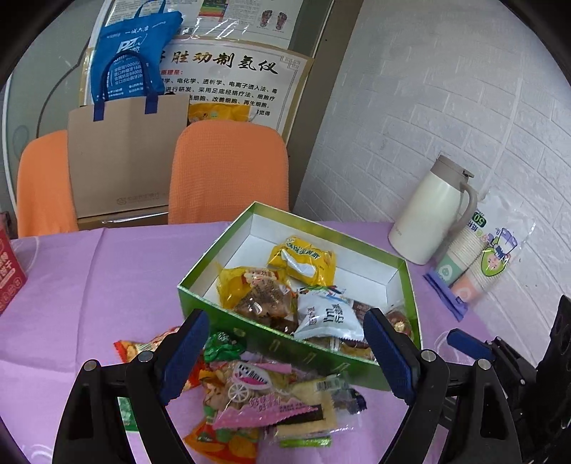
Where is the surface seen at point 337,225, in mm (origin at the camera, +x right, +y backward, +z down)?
(121, -505, -55)

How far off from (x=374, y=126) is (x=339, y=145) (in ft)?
0.66

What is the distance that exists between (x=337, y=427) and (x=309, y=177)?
1019mm

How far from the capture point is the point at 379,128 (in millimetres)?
612

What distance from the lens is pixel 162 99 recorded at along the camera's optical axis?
45.5cm

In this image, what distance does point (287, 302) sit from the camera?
220mm

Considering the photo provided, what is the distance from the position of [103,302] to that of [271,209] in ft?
0.95

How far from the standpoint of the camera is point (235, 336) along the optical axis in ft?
0.69

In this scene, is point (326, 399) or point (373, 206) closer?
point (326, 399)

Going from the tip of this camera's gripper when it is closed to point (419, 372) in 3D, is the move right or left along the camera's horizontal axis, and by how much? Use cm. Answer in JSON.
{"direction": "right", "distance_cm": 4.9}

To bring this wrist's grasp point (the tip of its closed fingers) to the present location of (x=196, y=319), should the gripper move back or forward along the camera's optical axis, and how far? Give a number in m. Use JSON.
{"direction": "back", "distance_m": 0.034}

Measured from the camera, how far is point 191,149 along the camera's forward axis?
50.9 centimetres

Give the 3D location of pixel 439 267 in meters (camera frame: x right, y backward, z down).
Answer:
(0.343, -0.404, 0.041)

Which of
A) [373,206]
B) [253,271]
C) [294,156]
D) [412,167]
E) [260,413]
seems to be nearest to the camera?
[260,413]

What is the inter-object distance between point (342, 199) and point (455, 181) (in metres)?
0.51

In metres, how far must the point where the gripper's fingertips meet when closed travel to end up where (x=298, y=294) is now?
0.13

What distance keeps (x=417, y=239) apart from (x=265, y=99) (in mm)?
775

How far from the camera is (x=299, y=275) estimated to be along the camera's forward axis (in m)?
0.31

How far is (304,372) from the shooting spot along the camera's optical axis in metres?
0.21

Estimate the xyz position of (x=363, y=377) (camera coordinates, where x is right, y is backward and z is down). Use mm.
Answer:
(85, -201, 140)

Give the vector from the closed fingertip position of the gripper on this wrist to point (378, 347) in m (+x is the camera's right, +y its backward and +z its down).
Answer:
(0.042, 0.045, 0.009)

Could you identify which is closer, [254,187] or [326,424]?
[326,424]

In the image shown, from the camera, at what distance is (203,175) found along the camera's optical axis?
55.0 centimetres

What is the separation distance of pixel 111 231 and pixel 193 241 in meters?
0.16

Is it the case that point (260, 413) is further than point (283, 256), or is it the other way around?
point (283, 256)

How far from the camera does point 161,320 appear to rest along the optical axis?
0.742 feet

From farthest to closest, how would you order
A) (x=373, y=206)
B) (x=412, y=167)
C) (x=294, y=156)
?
(x=294, y=156), (x=373, y=206), (x=412, y=167)
